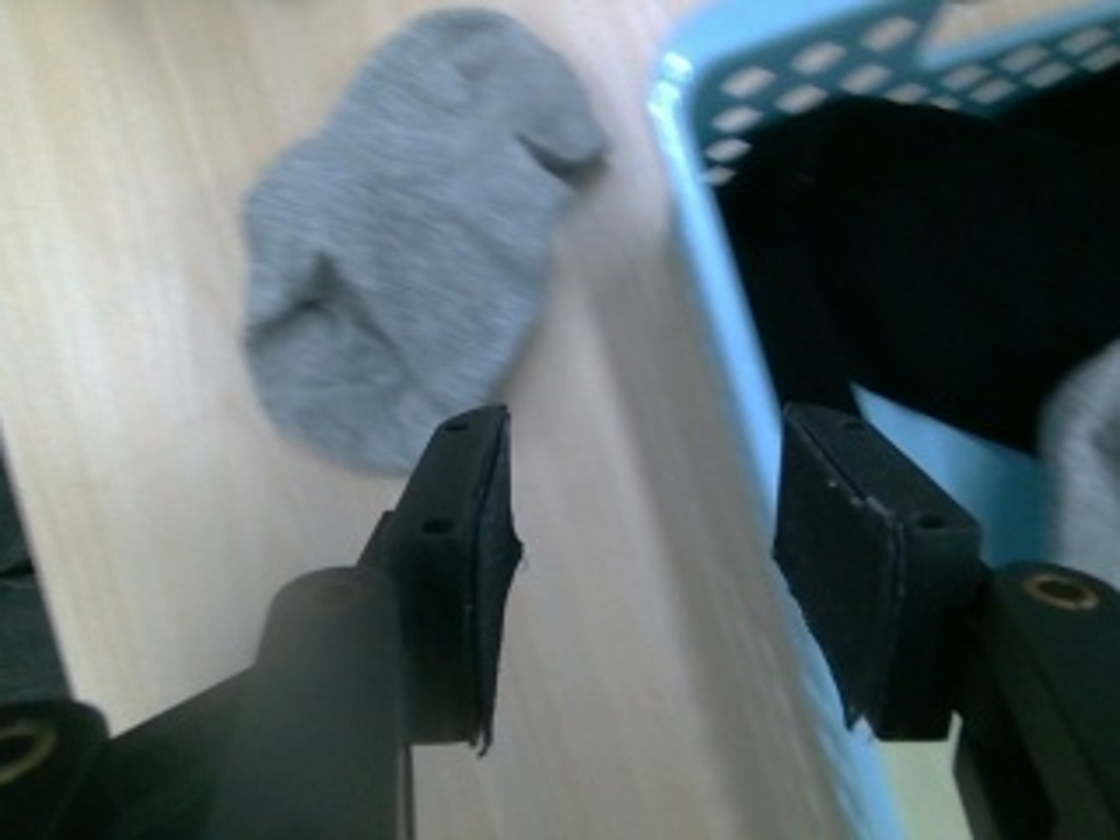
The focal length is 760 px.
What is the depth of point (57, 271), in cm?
23.2
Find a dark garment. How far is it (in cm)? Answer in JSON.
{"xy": [964, 246], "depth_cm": 20.7}
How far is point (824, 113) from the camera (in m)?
0.172
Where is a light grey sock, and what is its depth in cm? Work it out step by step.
Pixel: (404, 208)
Opposite edges: (278, 165), (541, 296)
Size in pixels = sqrt((541 - 278)**2 + (296 - 165)**2) = 294 px
Real size ~ 7.6 cm
Depth = focal length * real size / size in pixels = 760 * 7.6 / 294 = 19.6 cm
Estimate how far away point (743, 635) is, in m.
0.217
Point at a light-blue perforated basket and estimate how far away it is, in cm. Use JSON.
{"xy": [764, 57], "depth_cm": 14.7}
